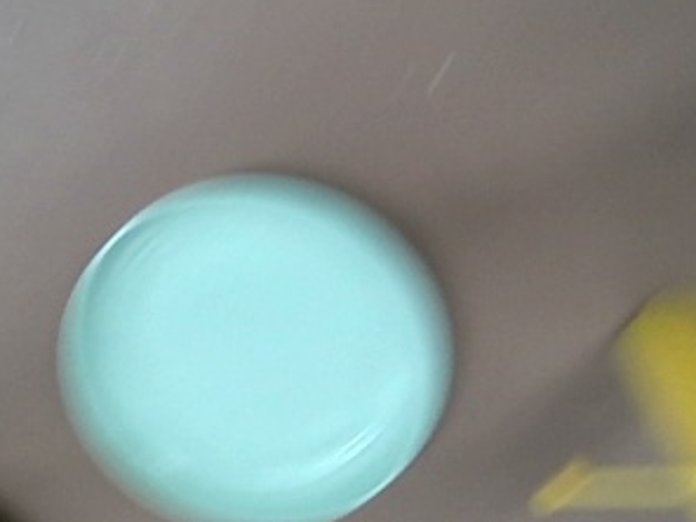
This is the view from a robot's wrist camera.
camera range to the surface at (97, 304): 48.5 centimeters
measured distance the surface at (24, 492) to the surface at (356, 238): 26.6 centimeters
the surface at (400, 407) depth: 49.6 centimeters
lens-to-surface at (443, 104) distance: 45.8 centimeters
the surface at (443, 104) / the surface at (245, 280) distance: 13.9 centimeters
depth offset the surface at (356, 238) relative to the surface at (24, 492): -8.0 centimeters
